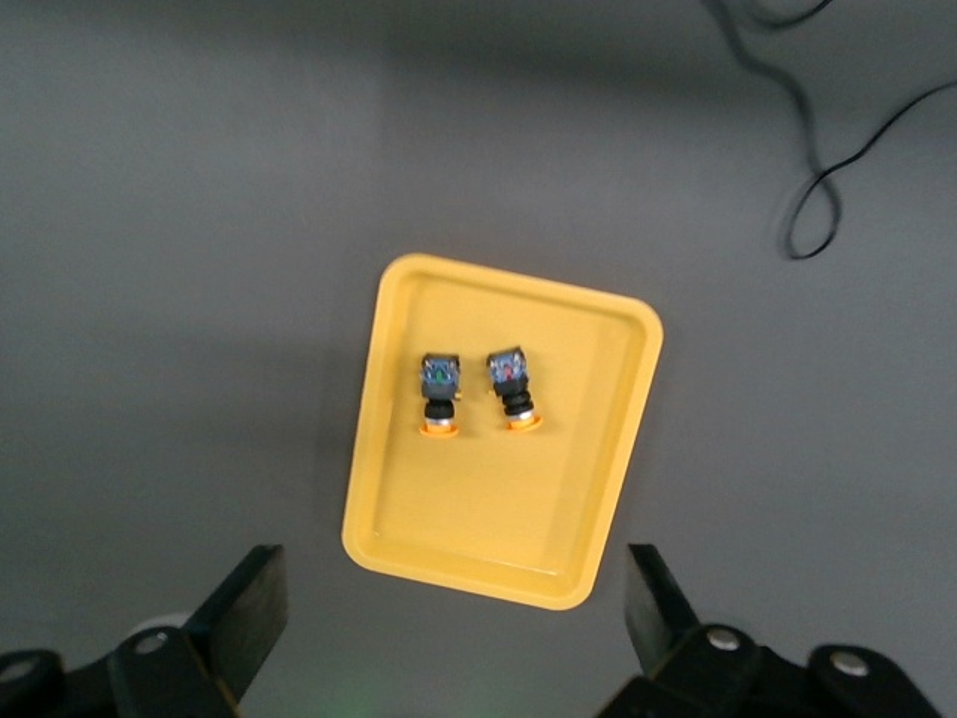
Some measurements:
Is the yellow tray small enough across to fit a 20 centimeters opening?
No.

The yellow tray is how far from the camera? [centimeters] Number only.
61.6

